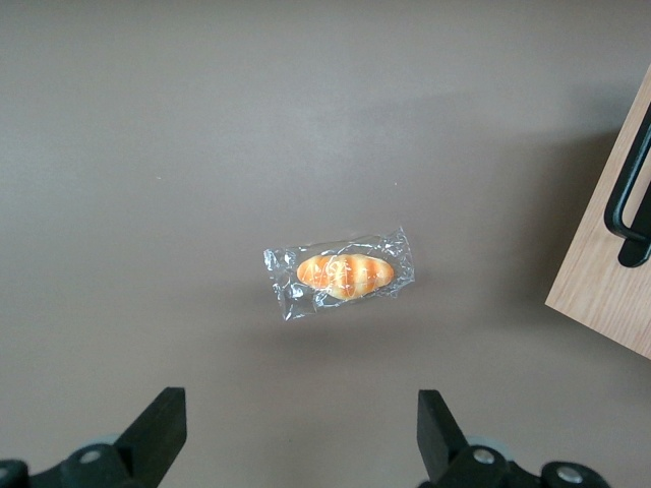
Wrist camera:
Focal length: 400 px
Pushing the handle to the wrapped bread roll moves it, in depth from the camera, farther
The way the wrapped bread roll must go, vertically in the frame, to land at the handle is up.
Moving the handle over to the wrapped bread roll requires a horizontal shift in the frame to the left.
